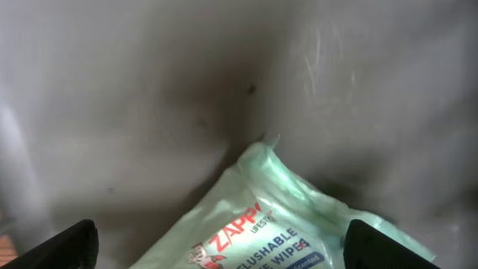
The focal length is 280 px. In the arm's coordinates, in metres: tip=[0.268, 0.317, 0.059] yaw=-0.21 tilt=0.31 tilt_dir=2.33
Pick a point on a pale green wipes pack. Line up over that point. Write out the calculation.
Pale green wipes pack: at (282, 230)
Where the gripper would land: (223, 214)
Error right in the image ≈ 0.023 m
Error up in the image ≈ -0.002 m
Image right, in the arm's axes = (cos(yaw), sin(yaw)) = (cos(-0.21), sin(-0.21)) = (0.978, -0.208)
Image up, in the arm's axes = (-sin(yaw), cos(yaw)) = (0.208, 0.978)
Move = error right * image right + error up * image up = 0.023 * (0.978, -0.208) + (-0.002) * (0.208, 0.978) = (0.022, -0.007) m
New position = tip + move = (0.268, 0.317) + (0.022, -0.007) = (0.290, 0.310) m
Length of the move = sqrt(0.022^2 + (-0.007)^2) = 0.023 m
Lined up before moving (within 0.02 m)? 0.023 >= 0.02, so no
